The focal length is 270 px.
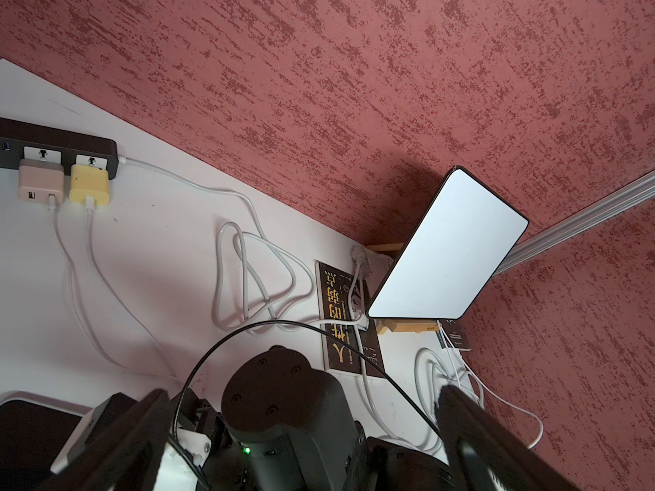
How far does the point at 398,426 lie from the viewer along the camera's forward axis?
522 mm

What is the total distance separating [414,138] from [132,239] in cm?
51.8

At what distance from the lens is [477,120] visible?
53.9 centimetres

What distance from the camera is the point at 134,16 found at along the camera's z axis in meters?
0.366

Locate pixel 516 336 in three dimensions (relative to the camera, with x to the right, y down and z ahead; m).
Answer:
(0.506, 0.231, 0.796)

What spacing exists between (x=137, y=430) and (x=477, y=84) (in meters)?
0.600

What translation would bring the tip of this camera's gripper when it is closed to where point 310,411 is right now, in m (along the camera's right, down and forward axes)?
(0.000, 0.027, 0.041)

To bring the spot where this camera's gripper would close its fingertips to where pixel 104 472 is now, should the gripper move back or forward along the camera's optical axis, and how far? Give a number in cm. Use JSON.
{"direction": "back", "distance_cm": 3.6}

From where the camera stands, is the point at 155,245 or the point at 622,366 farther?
the point at 622,366

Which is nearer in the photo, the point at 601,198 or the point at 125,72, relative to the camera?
the point at 125,72

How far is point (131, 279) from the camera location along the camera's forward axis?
34.7 centimetres

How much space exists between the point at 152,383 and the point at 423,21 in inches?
22.95

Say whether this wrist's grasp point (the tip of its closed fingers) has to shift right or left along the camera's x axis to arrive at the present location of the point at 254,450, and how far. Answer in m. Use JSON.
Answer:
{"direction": "left", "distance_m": 0.030}

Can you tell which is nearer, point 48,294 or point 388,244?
point 48,294

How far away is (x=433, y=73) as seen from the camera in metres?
0.468

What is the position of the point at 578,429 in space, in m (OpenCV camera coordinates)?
(0.542, 0.374, 0.652)

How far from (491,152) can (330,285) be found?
41.9 cm

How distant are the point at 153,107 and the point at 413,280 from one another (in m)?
0.564

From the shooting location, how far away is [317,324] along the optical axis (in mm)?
512

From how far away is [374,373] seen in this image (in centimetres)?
54.0

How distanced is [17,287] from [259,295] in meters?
0.297

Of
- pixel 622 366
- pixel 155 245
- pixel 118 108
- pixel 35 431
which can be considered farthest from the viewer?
pixel 622 366

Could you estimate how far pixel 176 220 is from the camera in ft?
1.429

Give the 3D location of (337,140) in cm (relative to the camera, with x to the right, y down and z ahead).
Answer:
(1.8, -19.2, 53.8)

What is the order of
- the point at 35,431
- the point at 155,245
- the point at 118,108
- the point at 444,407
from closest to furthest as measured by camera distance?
the point at 444,407 → the point at 35,431 → the point at 155,245 → the point at 118,108

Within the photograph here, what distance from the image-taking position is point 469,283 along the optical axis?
71.2cm

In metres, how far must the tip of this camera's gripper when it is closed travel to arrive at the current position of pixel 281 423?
0.053
